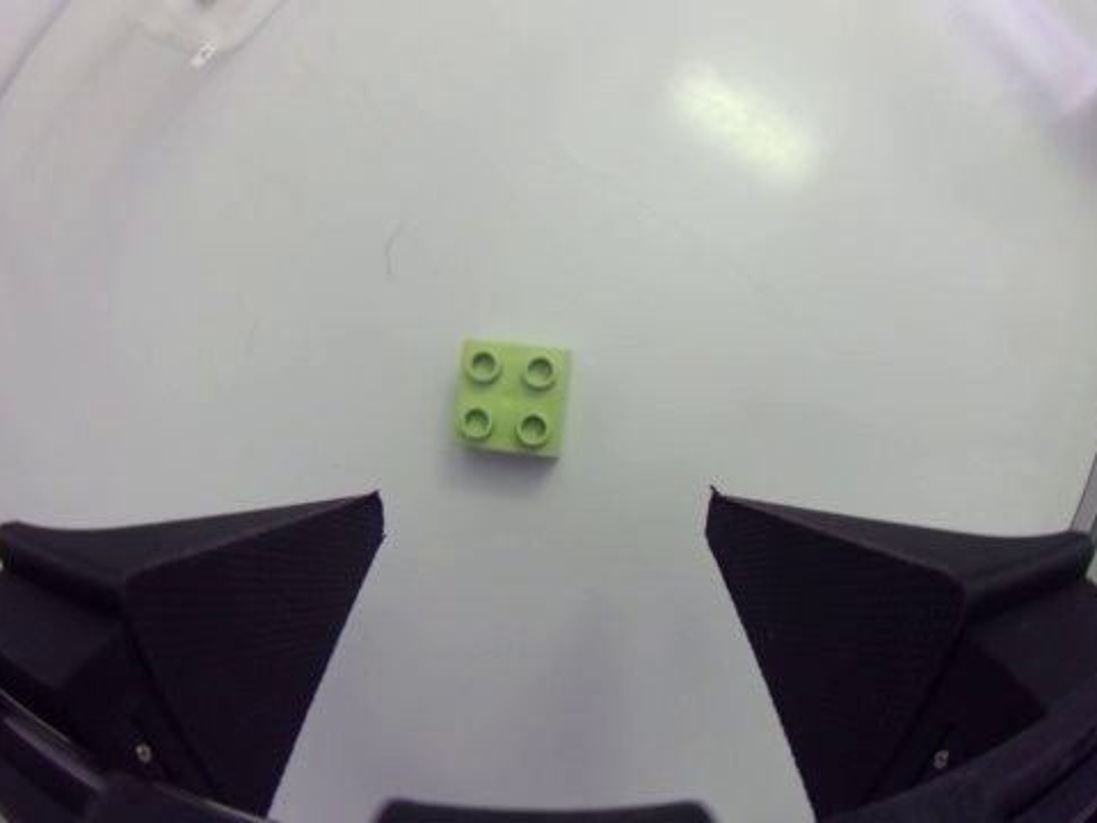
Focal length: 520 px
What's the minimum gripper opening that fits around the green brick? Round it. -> 3 cm.
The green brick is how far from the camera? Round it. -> 15 cm.
